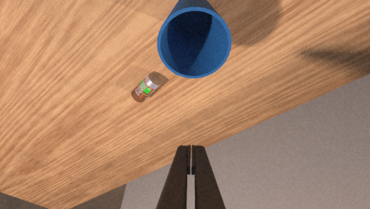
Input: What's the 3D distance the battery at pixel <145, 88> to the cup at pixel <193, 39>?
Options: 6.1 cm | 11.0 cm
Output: 11.0 cm
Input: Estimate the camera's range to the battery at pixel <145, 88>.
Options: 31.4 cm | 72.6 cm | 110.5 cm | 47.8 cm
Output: 31.4 cm
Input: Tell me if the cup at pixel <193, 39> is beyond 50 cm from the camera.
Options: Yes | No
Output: No
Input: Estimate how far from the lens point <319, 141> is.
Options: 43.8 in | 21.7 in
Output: 21.7 in
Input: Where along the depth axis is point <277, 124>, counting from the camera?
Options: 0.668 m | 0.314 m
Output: 0.668 m
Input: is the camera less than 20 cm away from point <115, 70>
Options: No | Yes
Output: No
